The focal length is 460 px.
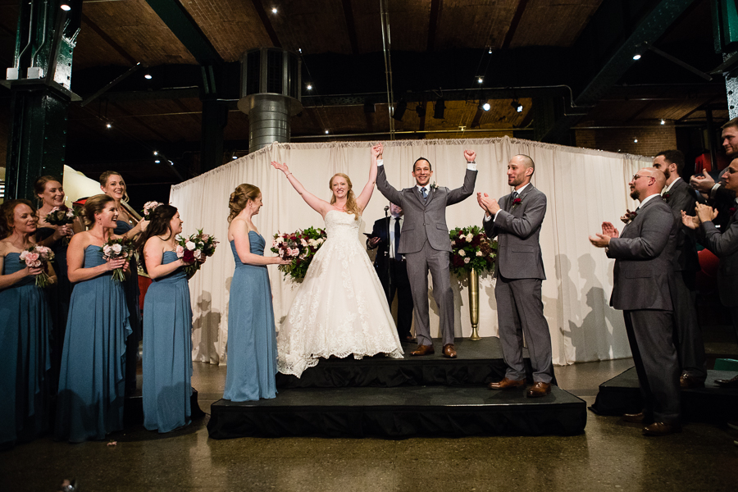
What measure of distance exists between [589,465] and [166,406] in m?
2.89

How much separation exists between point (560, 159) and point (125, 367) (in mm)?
6040

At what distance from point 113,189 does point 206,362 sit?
3.67 m

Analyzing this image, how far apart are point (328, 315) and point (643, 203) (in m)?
2.56

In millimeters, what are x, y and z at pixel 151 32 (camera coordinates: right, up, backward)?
(-3745, 3674, -7934)

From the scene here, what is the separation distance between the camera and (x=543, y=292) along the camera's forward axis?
6.18 meters

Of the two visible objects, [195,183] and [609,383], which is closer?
[609,383]

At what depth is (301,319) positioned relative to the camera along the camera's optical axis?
158 inches

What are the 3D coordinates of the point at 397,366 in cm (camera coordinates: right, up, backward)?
(24, -102, -389)

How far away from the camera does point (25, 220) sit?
3504 millimetres

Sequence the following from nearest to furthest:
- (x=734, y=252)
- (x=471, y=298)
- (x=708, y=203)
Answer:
(x=734, y=252) → (x=708, y=203) → (x=471, y=298)

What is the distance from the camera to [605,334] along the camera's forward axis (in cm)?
649

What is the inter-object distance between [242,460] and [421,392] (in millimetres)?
1417

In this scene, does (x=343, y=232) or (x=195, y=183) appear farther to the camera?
(x=195, y=183)

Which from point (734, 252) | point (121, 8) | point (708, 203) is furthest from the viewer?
point (121, 8)

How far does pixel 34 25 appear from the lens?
174 inches

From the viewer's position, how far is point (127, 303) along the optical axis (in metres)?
4.12

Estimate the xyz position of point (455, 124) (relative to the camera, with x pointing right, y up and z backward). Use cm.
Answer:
(216, 304, -1151)

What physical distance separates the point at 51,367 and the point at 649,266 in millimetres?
4864

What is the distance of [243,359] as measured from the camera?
3502mm

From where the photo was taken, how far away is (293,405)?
10.8 ft

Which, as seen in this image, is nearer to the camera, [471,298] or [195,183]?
[471,298]

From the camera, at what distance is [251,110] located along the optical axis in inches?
330
